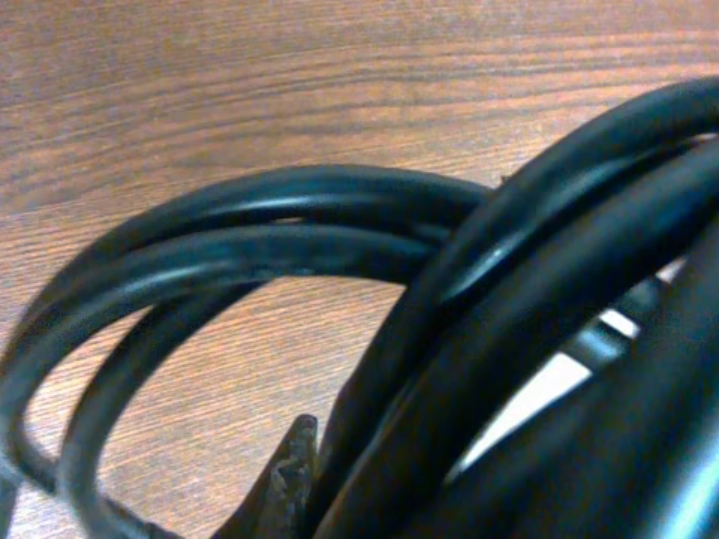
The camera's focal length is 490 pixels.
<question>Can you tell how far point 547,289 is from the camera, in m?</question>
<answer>Looking through the camera, point 547,289 is about 0.07 m away.</answer>
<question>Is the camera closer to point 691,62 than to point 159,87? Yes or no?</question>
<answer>no</answer>
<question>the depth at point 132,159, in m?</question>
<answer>Point 132,159 is at a depth of 0.19 m.</answer>
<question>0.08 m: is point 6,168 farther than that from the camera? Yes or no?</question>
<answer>yes</answer>
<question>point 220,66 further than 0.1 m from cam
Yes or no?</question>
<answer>yes</answer>
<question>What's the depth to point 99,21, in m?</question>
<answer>Point 99,21 has a depth from the camera of 0.19 m.</answer>
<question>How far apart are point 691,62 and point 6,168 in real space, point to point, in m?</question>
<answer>The distance from point 691,62 to point 6,168 is 0.35 m.</answer>
